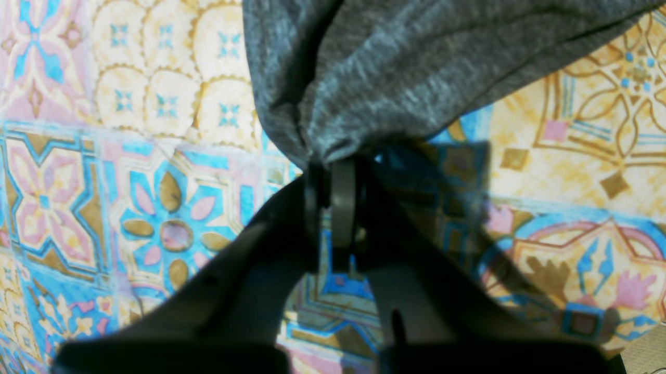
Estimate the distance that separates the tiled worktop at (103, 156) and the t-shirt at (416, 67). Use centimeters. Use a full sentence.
Between the tiled worktop at (103, 156) and the t-shirt at (416, 67), the distance is 15.8 centimeters.

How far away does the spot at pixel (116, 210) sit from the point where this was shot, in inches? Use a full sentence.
Along the camera's viewing axis, the spot at pixel (116, 210) is 5.9 inches out.

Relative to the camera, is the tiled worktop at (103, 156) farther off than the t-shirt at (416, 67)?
yes

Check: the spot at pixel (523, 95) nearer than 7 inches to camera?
yes

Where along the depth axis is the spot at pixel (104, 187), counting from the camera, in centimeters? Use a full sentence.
The camera is separated from the spot at pixel (104, 187) by 14.8 centimeters.

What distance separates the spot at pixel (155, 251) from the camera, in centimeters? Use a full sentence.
From where the picture was taken, the spot at pixel (155, 251) is about 15.0 centimeters away.

